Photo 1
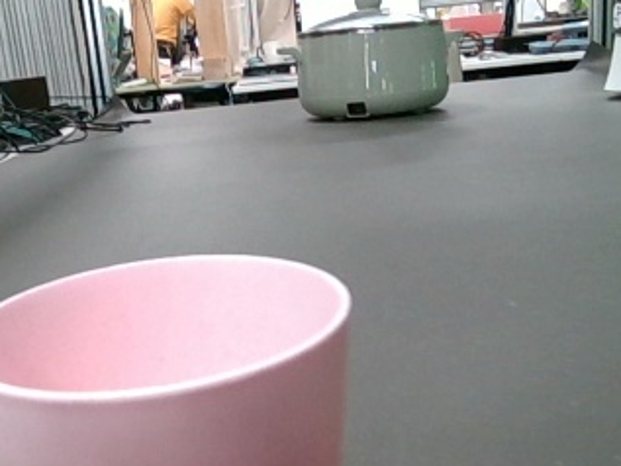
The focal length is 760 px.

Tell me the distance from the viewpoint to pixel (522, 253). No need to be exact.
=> 0.45 m
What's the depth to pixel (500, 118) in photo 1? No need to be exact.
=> 1.07 m
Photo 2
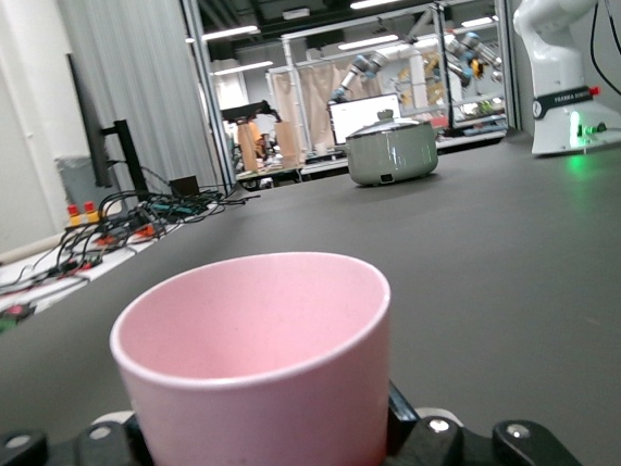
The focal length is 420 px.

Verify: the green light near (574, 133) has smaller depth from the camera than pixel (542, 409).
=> no
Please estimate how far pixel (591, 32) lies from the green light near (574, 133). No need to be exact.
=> 0.25 m
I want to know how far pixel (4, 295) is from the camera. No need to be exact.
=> 0.71 m
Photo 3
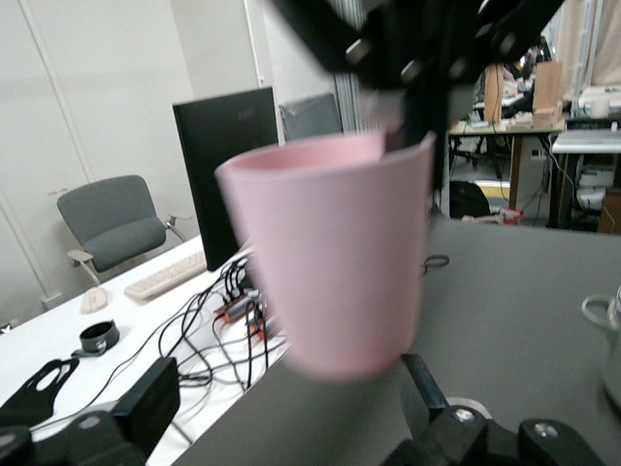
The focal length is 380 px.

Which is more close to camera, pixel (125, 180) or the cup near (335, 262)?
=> the cup near (335, 262)
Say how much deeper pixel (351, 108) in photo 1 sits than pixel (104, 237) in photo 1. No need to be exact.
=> 0.63 m
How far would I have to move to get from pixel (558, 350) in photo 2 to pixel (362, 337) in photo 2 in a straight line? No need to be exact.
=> 0.20 m
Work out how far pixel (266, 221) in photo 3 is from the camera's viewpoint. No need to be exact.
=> 0.15 m
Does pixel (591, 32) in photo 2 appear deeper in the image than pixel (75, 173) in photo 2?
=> no
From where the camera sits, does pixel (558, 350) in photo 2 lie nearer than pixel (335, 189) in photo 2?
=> yes
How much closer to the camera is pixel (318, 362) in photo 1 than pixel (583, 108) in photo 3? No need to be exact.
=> 2.02 m
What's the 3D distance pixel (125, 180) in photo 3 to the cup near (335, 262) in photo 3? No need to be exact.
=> 2.18 m
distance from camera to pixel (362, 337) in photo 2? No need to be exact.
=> 0.09 m
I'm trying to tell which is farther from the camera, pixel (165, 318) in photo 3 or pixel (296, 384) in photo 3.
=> pixel (165, 318) in photo 3
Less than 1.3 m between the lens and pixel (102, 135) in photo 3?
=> no
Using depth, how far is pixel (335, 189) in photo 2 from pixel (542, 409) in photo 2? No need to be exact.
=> 1.07 m
